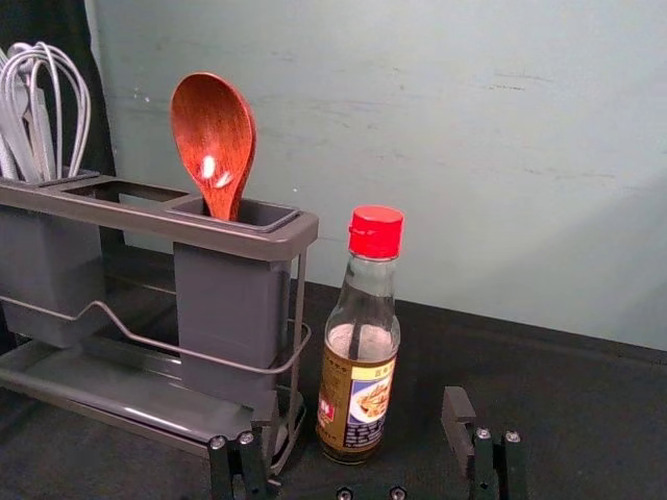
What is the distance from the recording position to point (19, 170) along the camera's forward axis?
0.875 ft

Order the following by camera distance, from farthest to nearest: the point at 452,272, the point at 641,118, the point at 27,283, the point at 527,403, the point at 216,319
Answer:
the point at 452,272, the point at 641,118, the point at 527,403, the point at 27,283, the point at 216,319

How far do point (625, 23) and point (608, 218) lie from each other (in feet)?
0.989

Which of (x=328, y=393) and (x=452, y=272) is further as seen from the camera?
(x=452, y=272)

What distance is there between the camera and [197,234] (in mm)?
214

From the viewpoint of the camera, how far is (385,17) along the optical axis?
67.7 centimetres

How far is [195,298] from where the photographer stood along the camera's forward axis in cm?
24.1

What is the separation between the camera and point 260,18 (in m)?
0.725

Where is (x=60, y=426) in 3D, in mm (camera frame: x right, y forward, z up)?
(-190, 283, -123)

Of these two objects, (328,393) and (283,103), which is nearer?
(328,393)

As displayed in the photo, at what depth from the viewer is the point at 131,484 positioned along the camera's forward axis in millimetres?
253

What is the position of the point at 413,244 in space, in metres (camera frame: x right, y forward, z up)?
(0.157, 0.805, 0.013)

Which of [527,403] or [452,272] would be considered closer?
[527,403]

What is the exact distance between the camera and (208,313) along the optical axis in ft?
0.793

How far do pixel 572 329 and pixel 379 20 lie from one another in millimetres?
673

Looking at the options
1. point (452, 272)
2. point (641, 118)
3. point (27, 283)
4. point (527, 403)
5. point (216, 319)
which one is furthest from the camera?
point (452, 272)

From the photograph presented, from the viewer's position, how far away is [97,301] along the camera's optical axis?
0.958ft

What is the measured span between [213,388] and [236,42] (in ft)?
2.247

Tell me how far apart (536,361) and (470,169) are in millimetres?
409

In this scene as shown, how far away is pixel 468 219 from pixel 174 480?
0.647 meters

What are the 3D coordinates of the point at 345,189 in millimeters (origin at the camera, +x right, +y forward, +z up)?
(24, 798, 120)

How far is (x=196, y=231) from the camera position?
0.213 meters

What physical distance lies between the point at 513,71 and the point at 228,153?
595 mm
